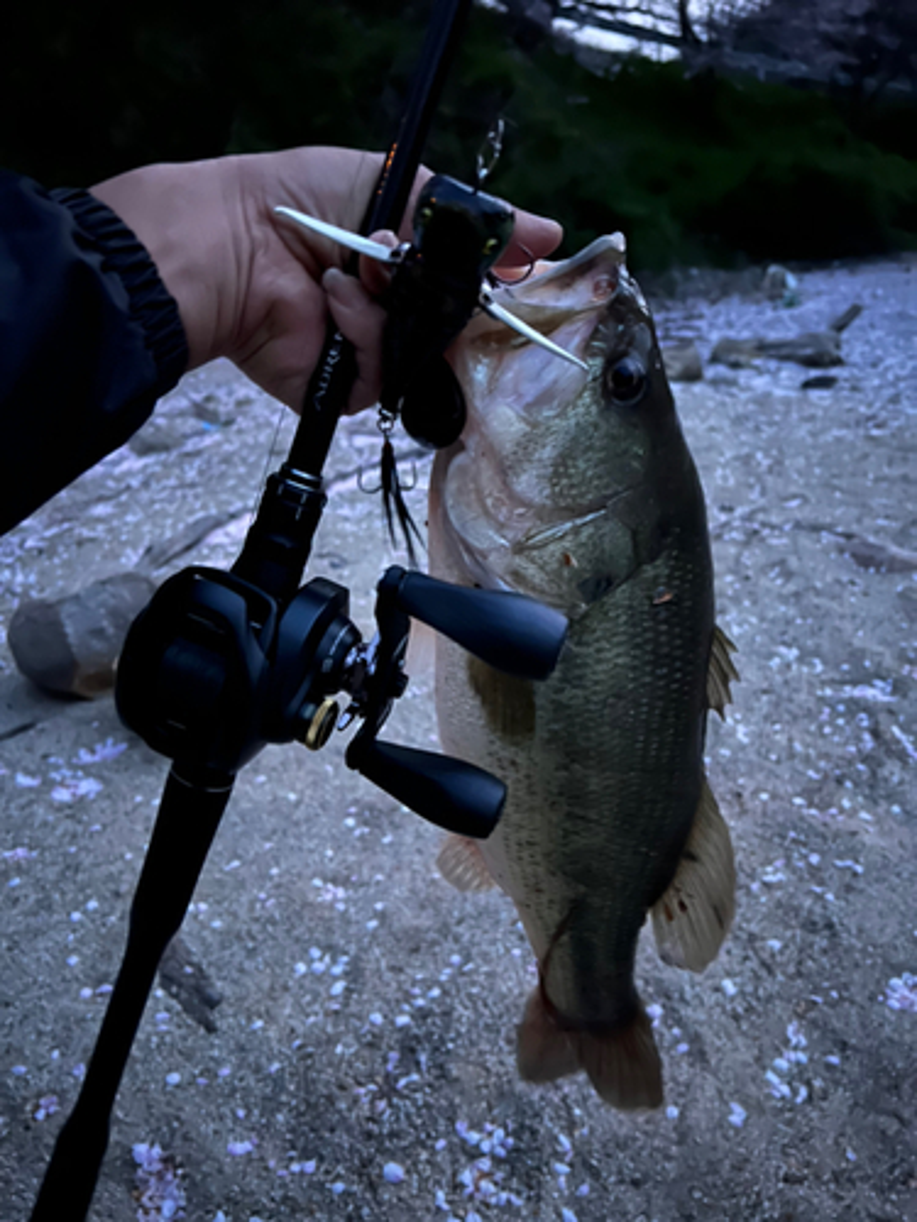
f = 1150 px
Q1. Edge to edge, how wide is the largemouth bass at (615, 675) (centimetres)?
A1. 10.9

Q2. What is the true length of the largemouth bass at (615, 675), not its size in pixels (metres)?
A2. 0.317

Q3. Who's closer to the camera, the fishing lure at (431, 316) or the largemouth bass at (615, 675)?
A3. fishing lure

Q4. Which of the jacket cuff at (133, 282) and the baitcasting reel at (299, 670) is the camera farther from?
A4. jacket cuff

